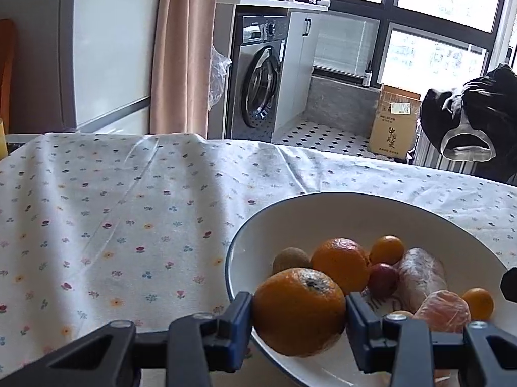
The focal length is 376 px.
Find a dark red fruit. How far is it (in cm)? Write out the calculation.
Location: (383, 279)
Opposite edges: (380, 301), (385, 264)
Size in the image = √((385 - 380)² + (301 - 264)²) = 37 px
Actual size ≈ 2.6 cm
Depth = focal length · actual size / size in the image = 376 · 2.6 / 37 = 26.4 cm
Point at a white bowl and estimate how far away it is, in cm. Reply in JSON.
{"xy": [255, 229], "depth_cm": 25.6}
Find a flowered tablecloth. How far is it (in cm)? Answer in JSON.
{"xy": [78, 229], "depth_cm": 27.4}
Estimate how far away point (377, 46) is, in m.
2.550
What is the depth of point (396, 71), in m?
2.625
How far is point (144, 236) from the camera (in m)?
0.283
